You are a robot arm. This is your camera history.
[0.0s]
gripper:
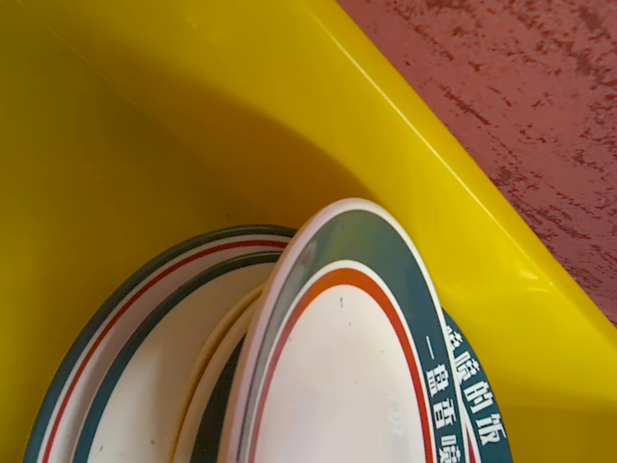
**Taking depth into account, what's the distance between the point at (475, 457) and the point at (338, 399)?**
0.082 m

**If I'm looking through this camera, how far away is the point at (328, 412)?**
0.158 m

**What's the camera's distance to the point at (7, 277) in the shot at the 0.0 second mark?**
0.151 m

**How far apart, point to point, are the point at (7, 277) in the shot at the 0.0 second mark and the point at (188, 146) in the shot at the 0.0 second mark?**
0.091 m

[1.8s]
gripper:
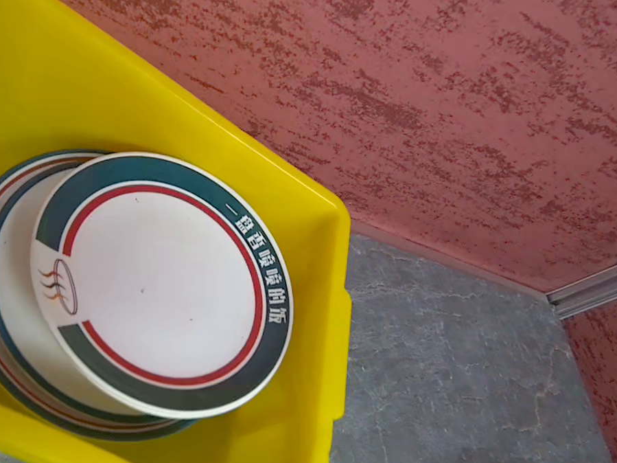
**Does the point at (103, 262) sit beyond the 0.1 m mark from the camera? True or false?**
true

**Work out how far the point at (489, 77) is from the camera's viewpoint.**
0.441 m

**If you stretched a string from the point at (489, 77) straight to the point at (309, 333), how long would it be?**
0.270 m

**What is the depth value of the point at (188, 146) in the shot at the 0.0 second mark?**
0.203 m

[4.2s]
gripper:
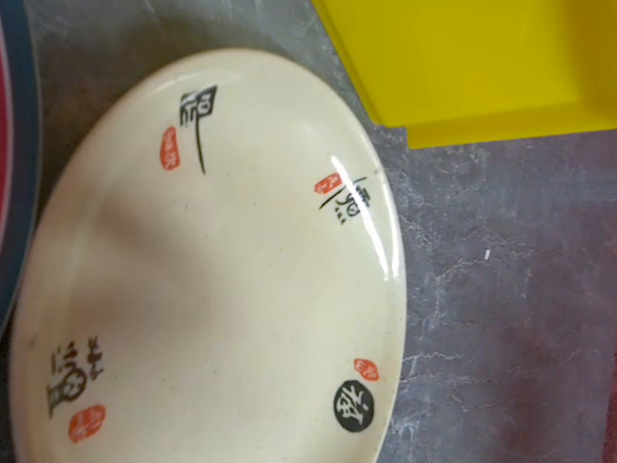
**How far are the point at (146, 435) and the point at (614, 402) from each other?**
0.763 m

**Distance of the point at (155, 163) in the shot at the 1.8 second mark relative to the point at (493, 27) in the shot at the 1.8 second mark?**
0.276 m

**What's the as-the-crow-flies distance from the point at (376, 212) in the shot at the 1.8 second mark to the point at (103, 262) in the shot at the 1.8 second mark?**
0.375 m

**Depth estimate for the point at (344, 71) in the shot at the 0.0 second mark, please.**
0.157 m

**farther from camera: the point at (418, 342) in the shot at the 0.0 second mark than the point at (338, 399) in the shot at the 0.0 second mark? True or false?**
true

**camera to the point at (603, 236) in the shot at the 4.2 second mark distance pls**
0.585 m

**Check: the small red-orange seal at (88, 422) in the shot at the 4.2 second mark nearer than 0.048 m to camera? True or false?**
false

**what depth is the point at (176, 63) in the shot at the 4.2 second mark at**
0.111 m

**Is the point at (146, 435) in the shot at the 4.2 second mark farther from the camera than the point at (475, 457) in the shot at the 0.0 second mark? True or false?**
false

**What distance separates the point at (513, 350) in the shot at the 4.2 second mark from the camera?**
0.362 m

